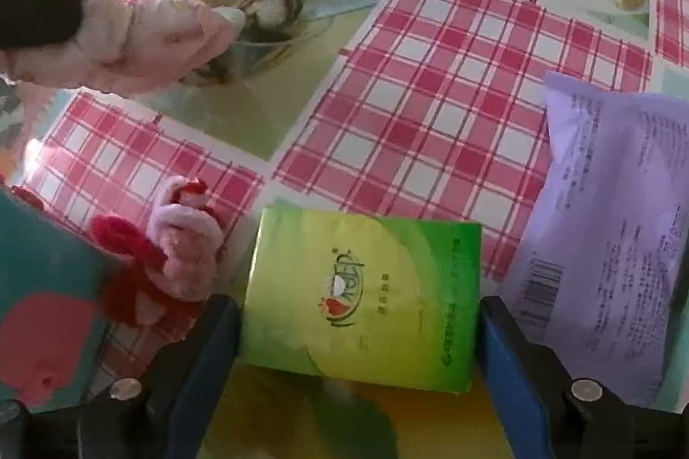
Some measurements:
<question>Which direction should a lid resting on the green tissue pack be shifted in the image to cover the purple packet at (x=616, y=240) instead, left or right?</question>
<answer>Right</answer>
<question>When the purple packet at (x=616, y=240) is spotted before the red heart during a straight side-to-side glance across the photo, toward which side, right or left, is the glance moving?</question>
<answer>Left</answer>
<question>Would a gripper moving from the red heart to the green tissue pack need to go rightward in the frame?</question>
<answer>Yes</answer>
